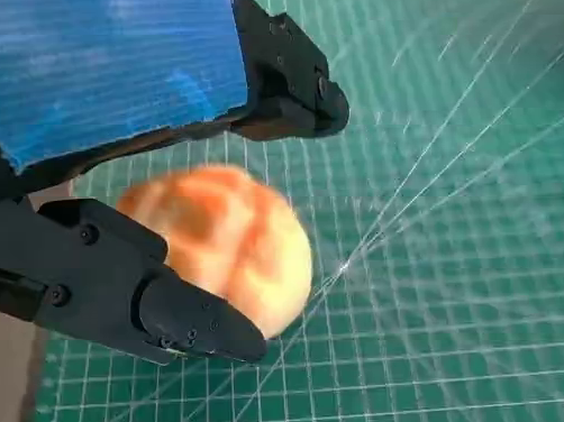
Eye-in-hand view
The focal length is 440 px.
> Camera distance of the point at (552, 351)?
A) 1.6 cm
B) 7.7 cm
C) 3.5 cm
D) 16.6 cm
D) 16.6 cm
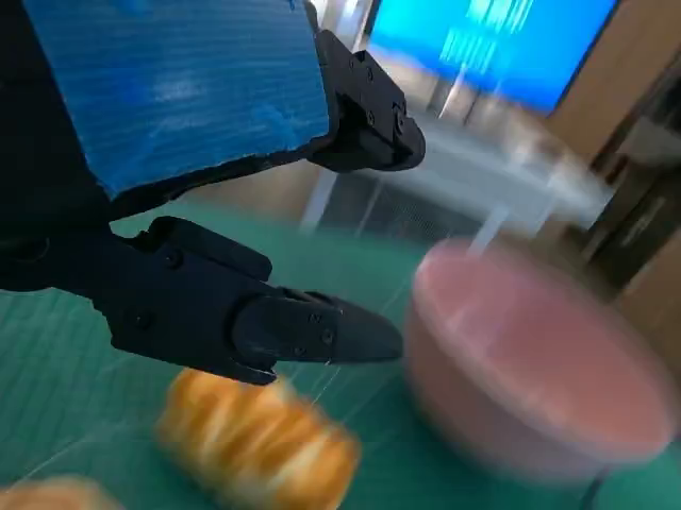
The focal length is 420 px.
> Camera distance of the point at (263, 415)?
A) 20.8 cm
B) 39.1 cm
A) 20.8 cm
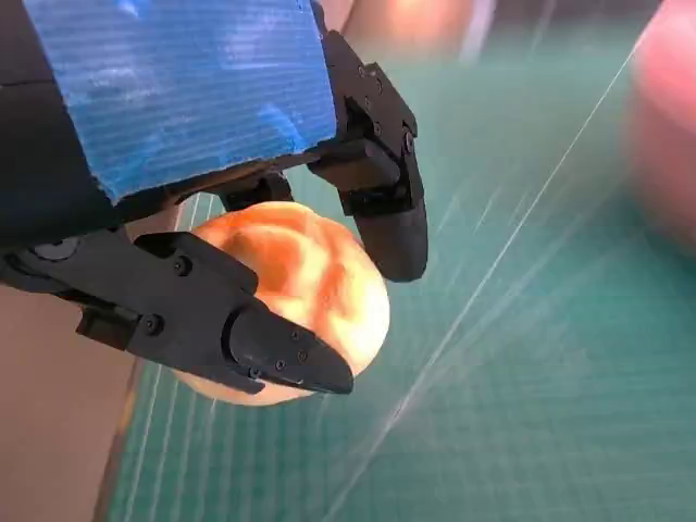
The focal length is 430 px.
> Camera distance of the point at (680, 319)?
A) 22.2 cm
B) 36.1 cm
A) 22.2 cm
